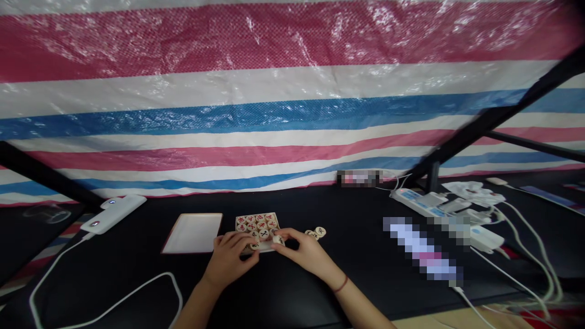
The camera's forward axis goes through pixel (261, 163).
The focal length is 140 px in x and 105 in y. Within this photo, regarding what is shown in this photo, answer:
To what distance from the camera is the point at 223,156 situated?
377mm

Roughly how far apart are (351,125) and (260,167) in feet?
0.817

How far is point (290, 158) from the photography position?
393mm

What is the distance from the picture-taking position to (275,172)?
0.419m

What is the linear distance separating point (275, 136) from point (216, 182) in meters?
0.245

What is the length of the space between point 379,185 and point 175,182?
2.508 feet

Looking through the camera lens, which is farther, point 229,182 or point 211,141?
point 229,182

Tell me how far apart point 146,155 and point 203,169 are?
134 millimetres

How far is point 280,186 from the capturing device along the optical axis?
525mm

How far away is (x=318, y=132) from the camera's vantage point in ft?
1.060

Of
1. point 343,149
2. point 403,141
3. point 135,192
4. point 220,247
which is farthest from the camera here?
point 135,192

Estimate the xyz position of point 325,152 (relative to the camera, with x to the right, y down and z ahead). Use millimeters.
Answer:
(173, -40, 389)

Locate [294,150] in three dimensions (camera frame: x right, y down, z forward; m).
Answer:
(0.085, -0.045, 0.371)

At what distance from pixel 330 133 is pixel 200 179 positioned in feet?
1.216

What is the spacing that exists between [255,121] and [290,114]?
0.066 m

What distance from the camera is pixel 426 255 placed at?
0.359 m

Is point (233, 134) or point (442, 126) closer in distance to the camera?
point (233, 134)

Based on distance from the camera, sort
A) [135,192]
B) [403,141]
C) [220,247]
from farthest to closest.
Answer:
[135,192], [403,141], [220,247]

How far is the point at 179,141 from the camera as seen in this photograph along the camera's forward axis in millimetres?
340

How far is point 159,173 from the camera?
1.243 ft

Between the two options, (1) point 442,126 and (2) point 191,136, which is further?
(1) point 442,126

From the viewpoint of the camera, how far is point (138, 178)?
398mm

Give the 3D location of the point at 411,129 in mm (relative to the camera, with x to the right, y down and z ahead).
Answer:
(404, -120, 388)
